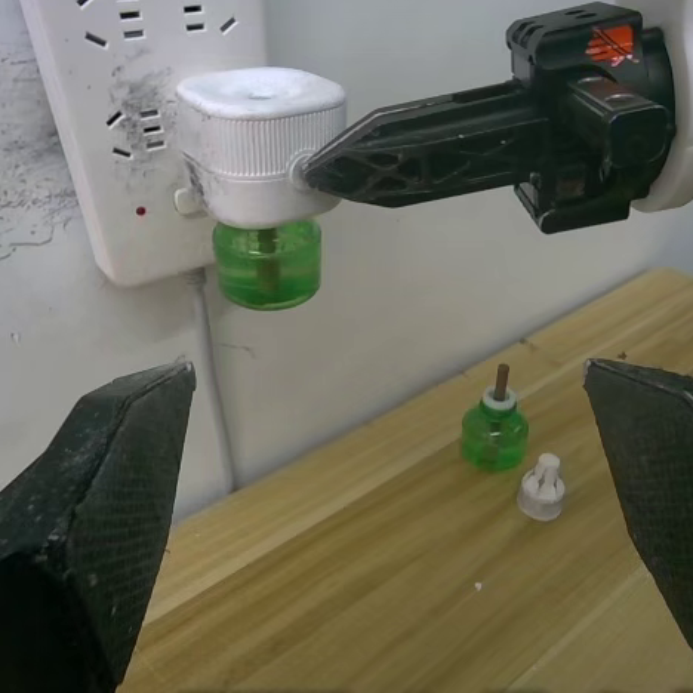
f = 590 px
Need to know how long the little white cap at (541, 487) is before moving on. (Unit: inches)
about 1.6 in
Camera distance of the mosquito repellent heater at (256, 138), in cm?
about 18.4 cm
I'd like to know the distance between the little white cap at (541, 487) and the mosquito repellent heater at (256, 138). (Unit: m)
about 0.285 m
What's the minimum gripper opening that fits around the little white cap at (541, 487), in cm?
about 2.7 cm
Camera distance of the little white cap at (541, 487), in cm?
about 36.5 cm
